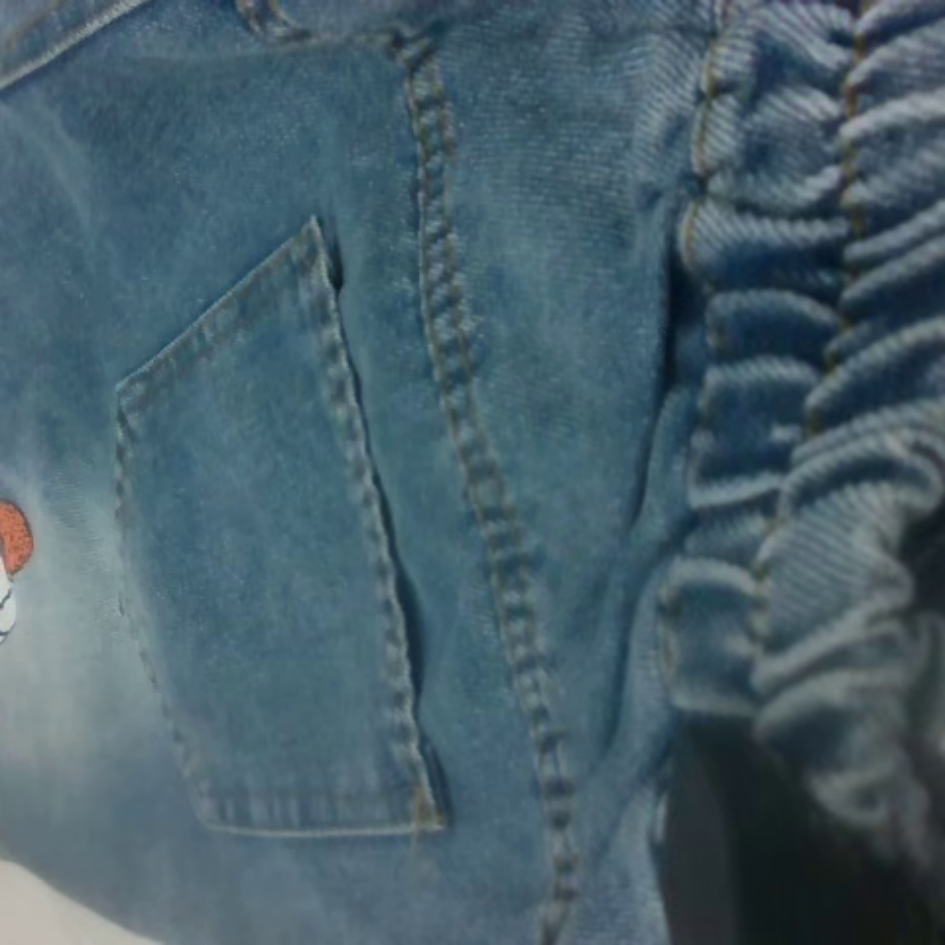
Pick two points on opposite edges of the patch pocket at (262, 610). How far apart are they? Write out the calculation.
Physical size ≈ 11.7 cm
Edges: (201, 317), (309, 833)
Size in the image = √((309 - 201)² + (833 - 317)²) = 527 px
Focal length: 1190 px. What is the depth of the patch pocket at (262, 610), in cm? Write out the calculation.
Distance from the camera = focal length × physical size / size in the image = 1190 × 11.7 / 527 = 26.4 cm
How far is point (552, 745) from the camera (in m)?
0.190
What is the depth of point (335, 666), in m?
0.246
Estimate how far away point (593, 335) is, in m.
0.167
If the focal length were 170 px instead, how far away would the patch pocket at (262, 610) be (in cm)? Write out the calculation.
Distance from the camera = focal length × physical size / size in the image = 170 × 11.7 / 527 = 3.8 cm
